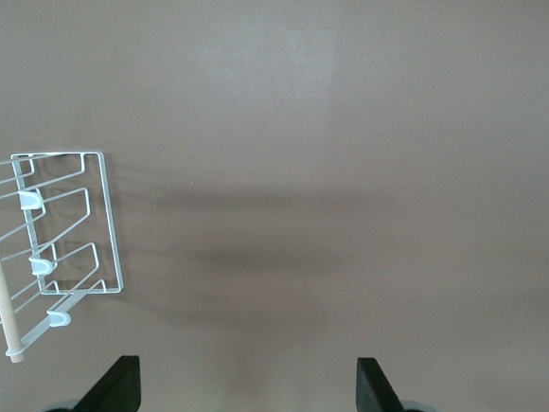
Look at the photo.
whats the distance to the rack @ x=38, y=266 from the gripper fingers 15 in.
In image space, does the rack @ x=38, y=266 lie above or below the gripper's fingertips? Above.
